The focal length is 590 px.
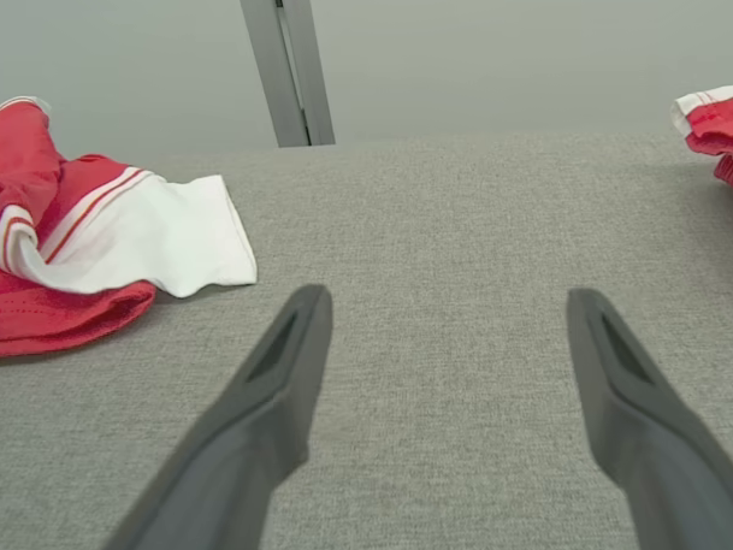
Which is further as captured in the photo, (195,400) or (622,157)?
(622,157)

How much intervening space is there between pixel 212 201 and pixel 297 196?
51mm

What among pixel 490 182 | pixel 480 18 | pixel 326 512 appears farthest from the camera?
pixel 480 18

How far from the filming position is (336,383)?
0.24 meters

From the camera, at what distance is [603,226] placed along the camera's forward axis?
305mm

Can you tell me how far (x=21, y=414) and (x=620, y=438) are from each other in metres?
0.25

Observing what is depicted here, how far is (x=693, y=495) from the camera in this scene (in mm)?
66

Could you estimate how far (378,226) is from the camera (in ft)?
1.08

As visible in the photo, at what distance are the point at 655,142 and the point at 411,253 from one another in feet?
0.68

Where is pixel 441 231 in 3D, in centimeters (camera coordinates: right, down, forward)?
(4.1, -2.3, 31.9)

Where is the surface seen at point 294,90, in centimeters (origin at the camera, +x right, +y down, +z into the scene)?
(-8.8, -22.8, 74.2)

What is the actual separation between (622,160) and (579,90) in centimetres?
37.9

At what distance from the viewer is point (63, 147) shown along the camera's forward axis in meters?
0.81

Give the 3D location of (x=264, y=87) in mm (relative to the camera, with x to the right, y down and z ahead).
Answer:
(-124, -231, 741)

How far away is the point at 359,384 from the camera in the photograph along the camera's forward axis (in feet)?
0.79

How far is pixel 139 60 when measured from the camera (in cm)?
73.4

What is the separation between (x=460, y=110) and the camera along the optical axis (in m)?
0.73

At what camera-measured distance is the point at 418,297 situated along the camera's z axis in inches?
10.89

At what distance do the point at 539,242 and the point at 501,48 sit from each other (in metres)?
0.47

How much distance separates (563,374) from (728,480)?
0.17m

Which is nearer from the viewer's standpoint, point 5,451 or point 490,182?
point 5,451

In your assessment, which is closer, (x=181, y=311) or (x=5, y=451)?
(x=5, y=451)

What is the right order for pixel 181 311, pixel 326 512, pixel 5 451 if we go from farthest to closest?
pixel 181 311 → pixel 5 451 → pixel 326 512
